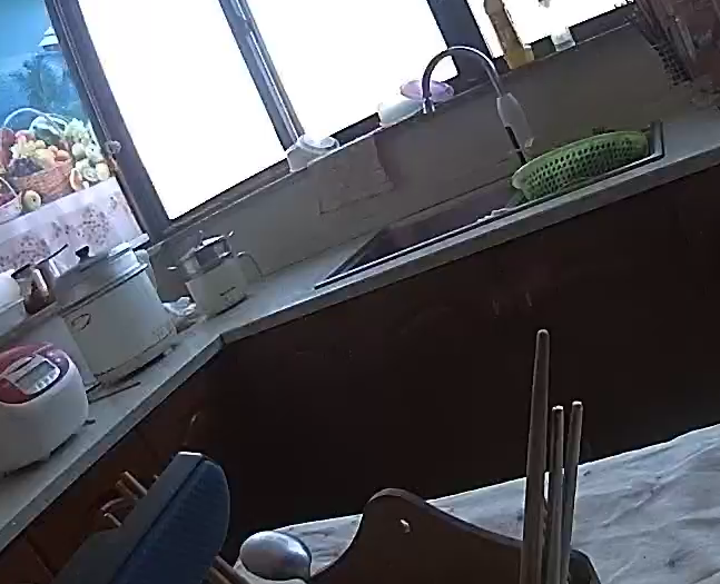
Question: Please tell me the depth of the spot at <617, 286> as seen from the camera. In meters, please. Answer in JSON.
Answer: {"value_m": 1.2}

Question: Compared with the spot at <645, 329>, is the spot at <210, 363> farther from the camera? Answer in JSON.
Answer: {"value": true}

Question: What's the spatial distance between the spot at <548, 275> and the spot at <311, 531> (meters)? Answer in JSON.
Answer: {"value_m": 0.8}

